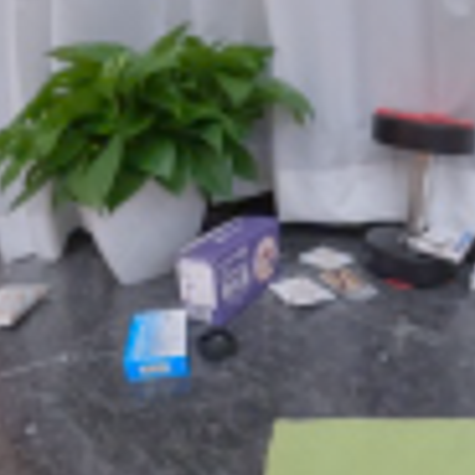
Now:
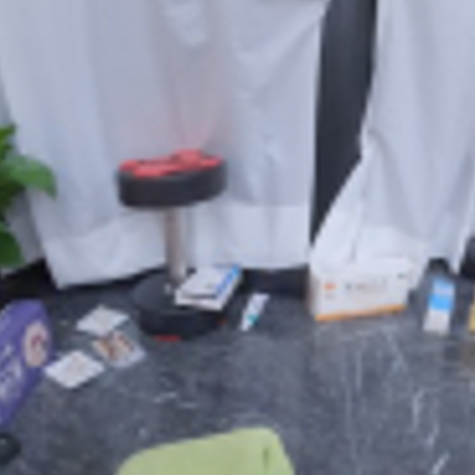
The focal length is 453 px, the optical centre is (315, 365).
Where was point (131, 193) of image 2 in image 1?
[391, 132]
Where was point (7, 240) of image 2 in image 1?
[246, 157]
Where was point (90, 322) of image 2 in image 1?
[313, 257]
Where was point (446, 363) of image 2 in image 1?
out of view
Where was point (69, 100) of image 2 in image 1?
[330, 39]
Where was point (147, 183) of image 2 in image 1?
[411, 125]
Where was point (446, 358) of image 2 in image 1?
out of view
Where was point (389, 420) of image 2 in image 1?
out of view
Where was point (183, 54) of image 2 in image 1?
[446, 21]
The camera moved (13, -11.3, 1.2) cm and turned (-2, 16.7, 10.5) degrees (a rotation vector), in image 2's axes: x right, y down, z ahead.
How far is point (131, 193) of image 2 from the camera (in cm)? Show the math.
Same point in image 1: (391, 132)
Lens distortion: too large to triangulate
Depth ≈ 55.5 cm
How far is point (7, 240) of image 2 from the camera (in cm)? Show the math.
Same point in image 1: (246, 157)
Lens distortion: too large to triangulate
Depth ≈ 56.6 cm
